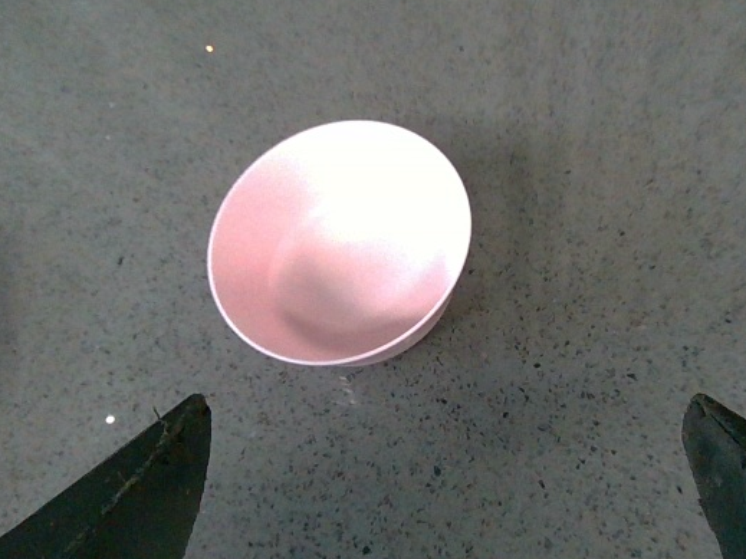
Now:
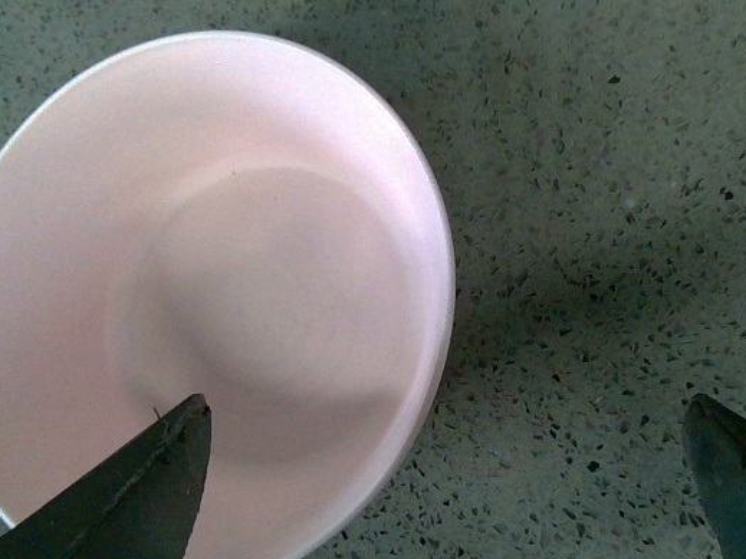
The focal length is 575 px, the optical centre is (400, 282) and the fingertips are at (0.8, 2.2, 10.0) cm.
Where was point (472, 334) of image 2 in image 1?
[477, 293]
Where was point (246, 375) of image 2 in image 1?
[343, 305]
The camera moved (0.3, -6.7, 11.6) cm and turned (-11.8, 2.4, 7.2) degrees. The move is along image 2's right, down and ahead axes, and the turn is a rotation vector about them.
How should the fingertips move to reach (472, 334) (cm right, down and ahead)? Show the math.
Same point in image 1: (477, 293)
Lens distortion: small
Without the rotation = (477, 293) rotated by (11.8, -2.4, -7.2) degrees = (447, 165)
Parallax in y = 165 - 334 = -169 px
Pixels from centre = 165 - 282 = -117 px
Depth = (focal length * move down - pixels from centre * move ahead) / parallax = (575 * (-6.7) - (-117) * 11.6) / (-169) = (-3852.5 - (-1357.2)) / (-169) = -2495.3 / (-169) = 14.8 cm
Right of the camera = (x - centre x) * depth / focal length = (472 - 400) * 14.8 / 575 = 1.9 cm
Down from the camera = (y - centre y) * depth / focal length = (334 - 282) * 14.8 / 575 = 1.3 cm
Offset = (right, down, depth) - fingertips = (1.9, 1.3, 14.8) - (0.8, 2.2, 10.0) = (1.1, -0.9, 4.8) cm
Is that point where the fingertips would close? no
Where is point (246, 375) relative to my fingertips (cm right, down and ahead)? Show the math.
Same point in image 1: (343, 305)
Lens distortion: small
Without the rotation = (343, 305) rotated by (11.8, -2.4, -7.2) degrees = (314, 194)
Parallax in y = 194 - 375 = -181 px
Pixels from centre = 194 - 282 = -88 px
Depth = (focal length * move down - pixels from centre * move ahead) / parallax = (575 * (-6.7) - (-88) * 11.6) / (-181) = (-3852.5 - (-1020.8)) / (-181) = -2831.7 / (-181) = 15.6 cm
Right of the camera = (x - centre x) * depth / focal length = (246 - 400) * 15.6 / 575 = -4.2 cm
Down from the camera = (y - centre y) * depth / focal length = (375 - 282) * 15.6 / 575 = 2.5 cm
Offset = (right, down, depth) - fingertips = (-4.2, 2.5, 15.6) - (0.8, 2.2, 10.0) = (-5.0, 0.3, 5.6) cm
Is that point where the fingertips would close? no
